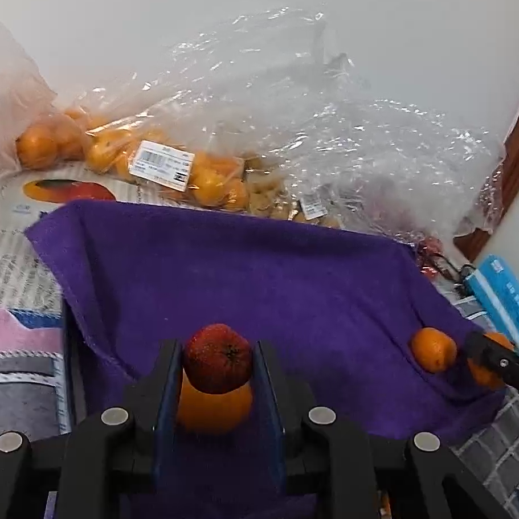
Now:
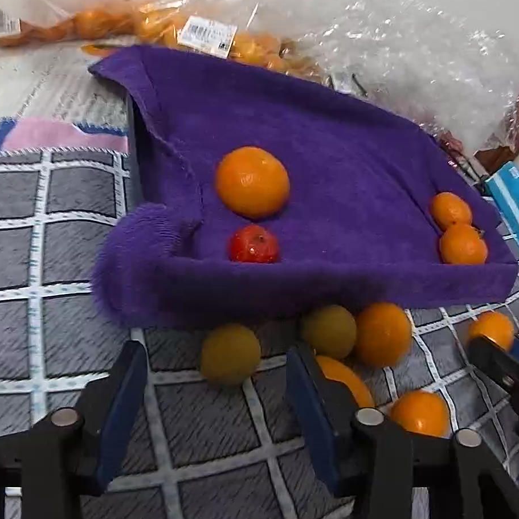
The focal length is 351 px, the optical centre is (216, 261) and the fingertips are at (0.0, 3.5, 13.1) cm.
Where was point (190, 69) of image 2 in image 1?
[137, 225]
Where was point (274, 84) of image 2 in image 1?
[236, 230]
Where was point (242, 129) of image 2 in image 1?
[200, 297]
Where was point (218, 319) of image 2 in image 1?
out of view
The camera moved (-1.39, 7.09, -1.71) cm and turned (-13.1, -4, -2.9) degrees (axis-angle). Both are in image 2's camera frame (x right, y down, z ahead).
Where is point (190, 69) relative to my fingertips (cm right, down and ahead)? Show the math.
In image 1: (137, 225)
Lens distortion: too large to triangulate
Depth ≈ 24.2 cm
Right of the camera ≈ -2.0 cm
Down from the camera ≈ -14.8 cm
From the fingertips = (right, down, depth) - fingertips = (-2.0, -14.8, 24.2) - (0.0, 3.5, 13.1) = (-2.0, -18.3, 11.1) cm
Between the fingers? no
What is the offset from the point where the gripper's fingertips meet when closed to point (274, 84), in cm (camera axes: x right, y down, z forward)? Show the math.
In image 1: (236, 230)
Lens distortion: too large to triangulate
Depth ≈ 27.6 cm
Right of the camera ≈ 5.1 cm
Down from the camera ≈ -15.4 cm
From the fingertips = (right, down, depth) - fingertips = (5.1, -15.4, 27.6) - (0.0, 3.5, 13.1) = (5.1, -18.9, 14.5) cm
Between the fingers? no
